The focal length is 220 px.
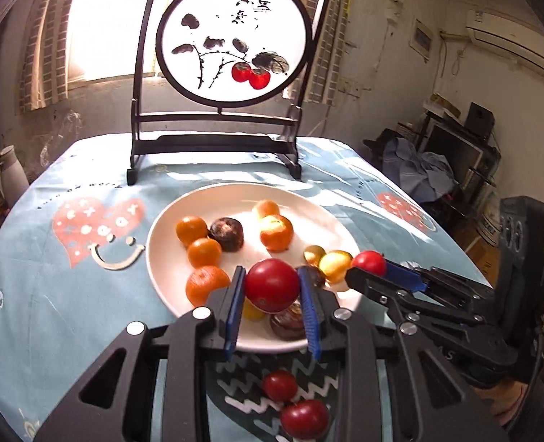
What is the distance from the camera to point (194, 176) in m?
0.382

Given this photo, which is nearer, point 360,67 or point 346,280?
point 346,280

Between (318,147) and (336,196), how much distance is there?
0.938 ft

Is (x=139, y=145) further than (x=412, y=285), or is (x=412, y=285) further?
(x=139, y=145)

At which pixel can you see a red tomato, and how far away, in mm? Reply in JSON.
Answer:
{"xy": [272, 285], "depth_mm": 104}

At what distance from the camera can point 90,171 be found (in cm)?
33.3

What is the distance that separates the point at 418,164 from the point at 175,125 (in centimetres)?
128.1

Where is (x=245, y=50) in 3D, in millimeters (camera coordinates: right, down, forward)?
(-50, -321, 327)

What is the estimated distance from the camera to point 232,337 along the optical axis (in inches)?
2.94

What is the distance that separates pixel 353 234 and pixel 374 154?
1037 millimetres

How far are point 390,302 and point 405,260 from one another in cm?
23.2

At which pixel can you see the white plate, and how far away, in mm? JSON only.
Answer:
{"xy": [162, 274], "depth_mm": 199}

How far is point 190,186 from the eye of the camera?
1.151ft

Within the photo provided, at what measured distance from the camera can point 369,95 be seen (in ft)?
3.697

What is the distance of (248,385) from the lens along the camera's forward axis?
0.510ft

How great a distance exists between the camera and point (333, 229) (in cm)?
31.5

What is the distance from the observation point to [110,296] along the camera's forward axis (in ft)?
0.586

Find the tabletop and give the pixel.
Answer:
(54, 311)

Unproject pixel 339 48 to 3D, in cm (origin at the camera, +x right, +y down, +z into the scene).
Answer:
(31.9, -79.9, 76.8)

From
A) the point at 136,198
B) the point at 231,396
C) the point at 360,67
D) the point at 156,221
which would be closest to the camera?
the point at 231,396
